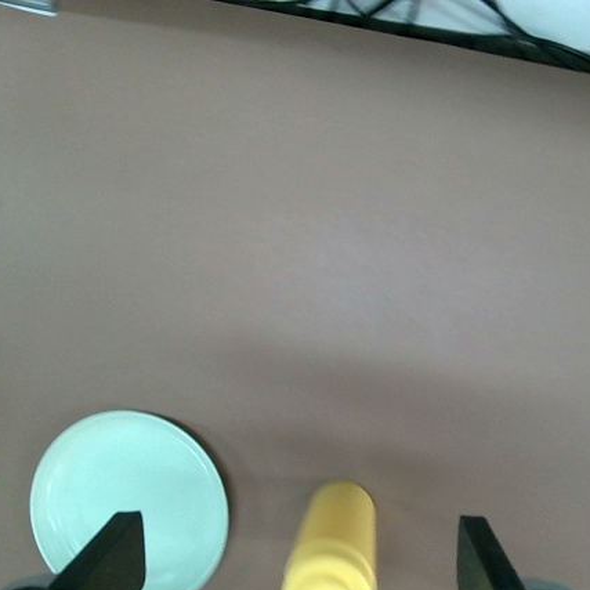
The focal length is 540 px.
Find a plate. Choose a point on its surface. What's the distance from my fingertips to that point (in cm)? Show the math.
Where the fingertips would meet: pixel (306, 528), depth ≈ 16.4 cm
Plate: pixel (115, 462), depth ≈ 53.0 cm
Forward = object depth − fingertip depth = 53.0 − 16.4 = 36.6 cm
Right of the fingertips ≈ -21.5 cm
Down from the fingertips ≈ 6.8 cm
Total distance = √(forward² + right² + down²) = √(36.6² + (-21.5)² + 6.8²) = 43.0 cm
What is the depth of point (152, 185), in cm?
52.7
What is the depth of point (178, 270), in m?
0.527
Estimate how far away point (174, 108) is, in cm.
52.3
